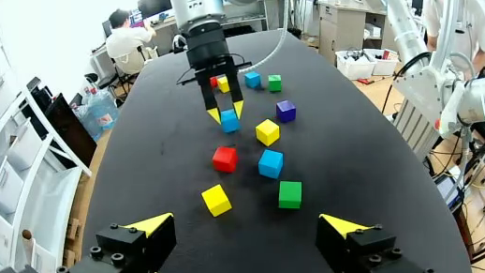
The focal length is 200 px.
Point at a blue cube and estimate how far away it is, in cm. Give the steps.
Pixel: (271, 159)
Opposite edges: (267, 175), (275, 151)
Size in the image = √((275 − 267)² + (175 − 151)²) = 25 px
Physical size ≈ 3.9 cm
Depth = focal length × physical size ÷ size in the image = 200 × 3.9 ÷ 25 = 31.2 cm
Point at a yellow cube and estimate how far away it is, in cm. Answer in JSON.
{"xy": [218, 204], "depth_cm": 26.2}
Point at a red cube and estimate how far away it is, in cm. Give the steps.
Pixel: (227, 157)
Opposite edges: (225, 147), (225, 172)
Size in the image = 172 − 147 = 25 px
Physical size ≈ 4.0 cm
Depth = focal length × physical size ÷ size in the image = 200 × 4.0 ÷ 25 = 32.0 cm
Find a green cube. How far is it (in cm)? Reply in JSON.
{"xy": [290, 189], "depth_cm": 26.1}
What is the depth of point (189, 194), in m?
0.310
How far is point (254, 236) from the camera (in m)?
0.251
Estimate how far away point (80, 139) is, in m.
1.405
